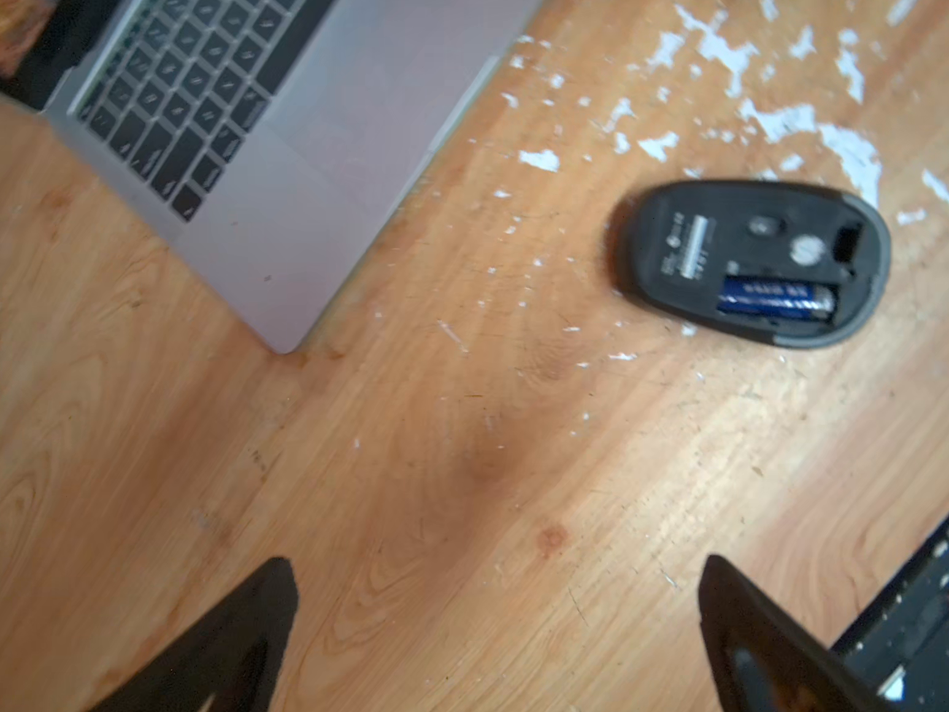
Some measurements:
Would a rightward swipe starting at the black mouse, as seen by the camera, head toward the laptop? Return JSON.
=> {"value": "no"}
If an object at the centre and the laptop were listed from left to right, would the laptop be listed after or before the centre object? Return JSON.
=> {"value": "before"}
If you swept your gaze across the photo from one side edge to the other, which edge, right or left, should you start from to reach the black mouse as late as possible? Return JSON.
=> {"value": "left"}
